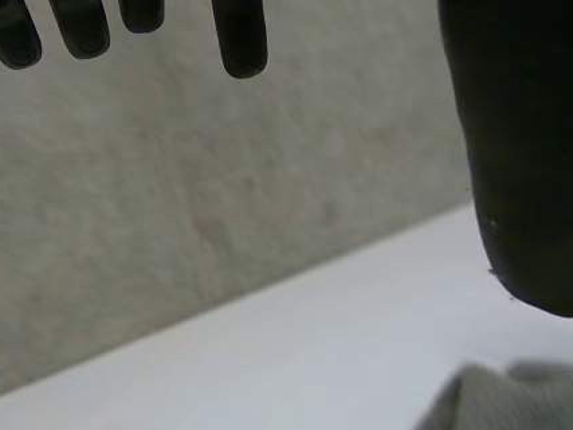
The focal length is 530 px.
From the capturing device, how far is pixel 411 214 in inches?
33.94

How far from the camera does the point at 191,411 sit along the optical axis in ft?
1.73

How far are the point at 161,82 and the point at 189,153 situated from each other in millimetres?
97

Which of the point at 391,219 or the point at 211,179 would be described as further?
the point at 391,219

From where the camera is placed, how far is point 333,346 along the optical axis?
59.7 cm

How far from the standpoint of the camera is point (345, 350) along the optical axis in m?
0.59

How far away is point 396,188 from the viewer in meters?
0.84

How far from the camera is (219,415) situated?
51.8cm

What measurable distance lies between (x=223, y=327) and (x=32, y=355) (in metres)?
0.23

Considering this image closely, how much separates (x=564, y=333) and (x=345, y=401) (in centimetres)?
24.0

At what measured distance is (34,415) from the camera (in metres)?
0.56

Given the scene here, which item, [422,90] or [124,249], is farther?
[422,90]

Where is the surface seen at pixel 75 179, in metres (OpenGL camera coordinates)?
(-0.255, 0.043, -0.617)

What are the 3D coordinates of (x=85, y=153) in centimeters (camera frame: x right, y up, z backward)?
(-24.4, 7.4, -61.8)

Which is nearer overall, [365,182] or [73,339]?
[73,339]

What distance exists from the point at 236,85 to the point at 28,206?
0.30m

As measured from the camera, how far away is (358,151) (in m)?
0.80

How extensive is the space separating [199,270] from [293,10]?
14.87 inches

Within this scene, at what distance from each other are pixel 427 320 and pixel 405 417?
0.507 feet

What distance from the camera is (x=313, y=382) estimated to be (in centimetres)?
54.6

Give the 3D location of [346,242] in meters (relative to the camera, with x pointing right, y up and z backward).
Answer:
(0.090, -0.041, -0.812)
